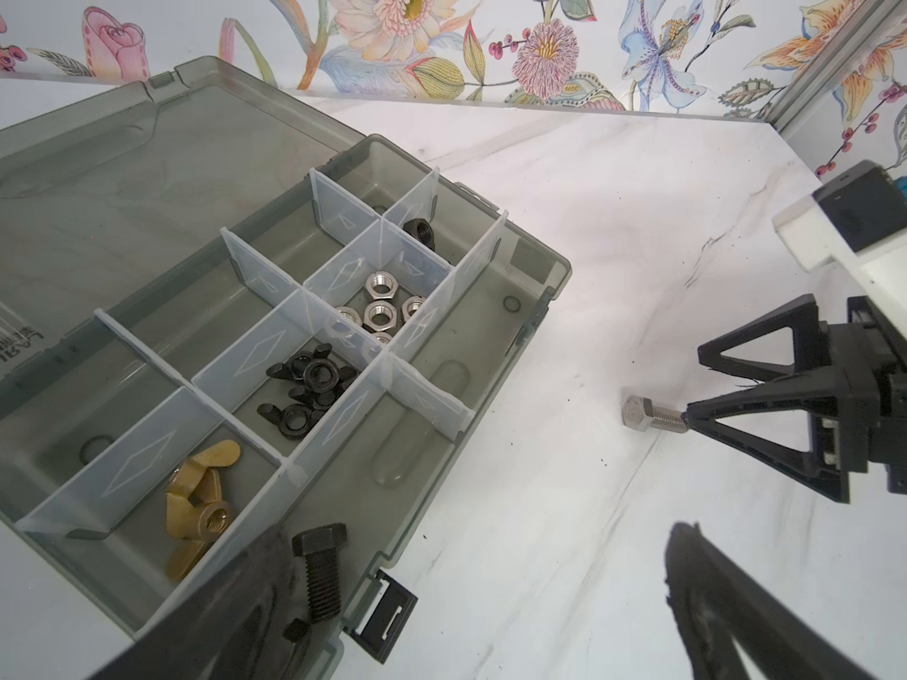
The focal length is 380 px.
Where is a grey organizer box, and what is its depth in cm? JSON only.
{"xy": [238, 265], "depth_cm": 25.9}
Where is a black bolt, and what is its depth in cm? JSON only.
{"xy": [314, 544], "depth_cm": 19.4}
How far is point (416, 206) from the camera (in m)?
0.305
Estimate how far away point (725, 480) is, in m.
0.297
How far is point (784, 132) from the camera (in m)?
0.667
